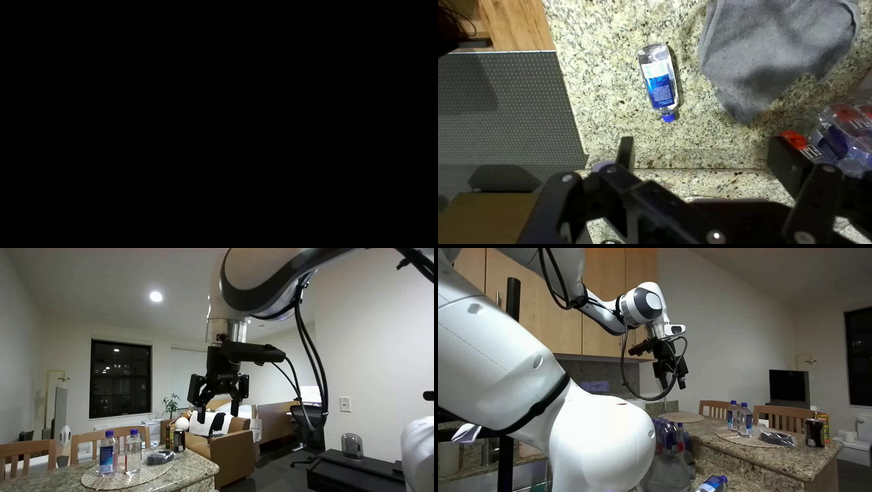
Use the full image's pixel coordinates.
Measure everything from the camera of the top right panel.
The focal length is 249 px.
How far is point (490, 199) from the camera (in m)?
2.03
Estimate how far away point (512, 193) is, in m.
2.18
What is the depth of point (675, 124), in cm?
64.5
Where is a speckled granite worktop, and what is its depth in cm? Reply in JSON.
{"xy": [607, 84], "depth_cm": 58.3}
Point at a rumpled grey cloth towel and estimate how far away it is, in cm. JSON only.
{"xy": [774, 51], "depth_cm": 48.5}
